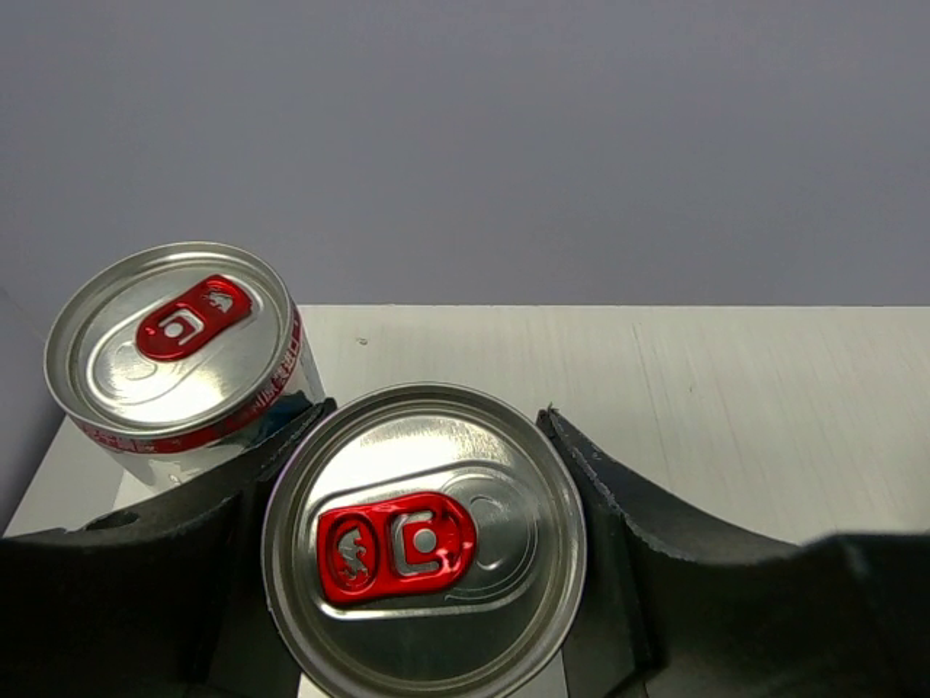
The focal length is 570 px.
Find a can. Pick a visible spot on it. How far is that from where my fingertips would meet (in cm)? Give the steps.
Where the fingertips would meet: at (440, 420), depth ≈ 14.9 cm
Can: at (425, 546), depth ≈ 8.8 cm
Forward = object depth − fingertip depth = 8.8 − 14.9 = -6.1 cm
Right of the fingertips ≈ 0.0 cm
Down from the fingertips ≈ 1.2 cm
Total distance = √(forward² + right² + down²) = √((-6.1)² + 0.0² + 1.2²) = 6.2 cm
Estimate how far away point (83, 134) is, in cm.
39.1
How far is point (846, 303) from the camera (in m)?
0.469
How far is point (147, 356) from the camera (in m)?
0.115
